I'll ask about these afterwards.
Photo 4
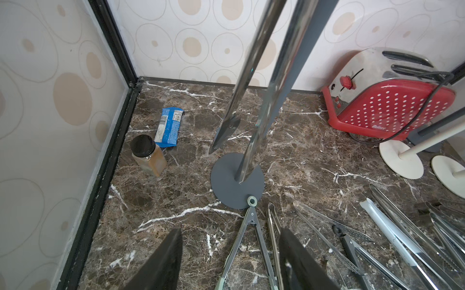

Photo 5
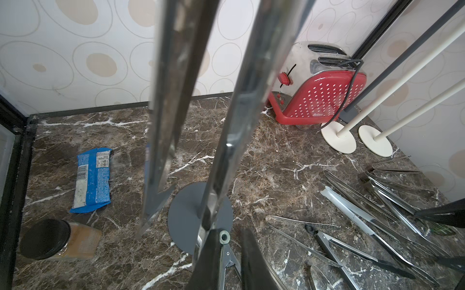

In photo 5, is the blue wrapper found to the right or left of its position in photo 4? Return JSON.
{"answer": "left"}
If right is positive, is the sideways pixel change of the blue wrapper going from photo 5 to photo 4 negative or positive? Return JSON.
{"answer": "positive"}
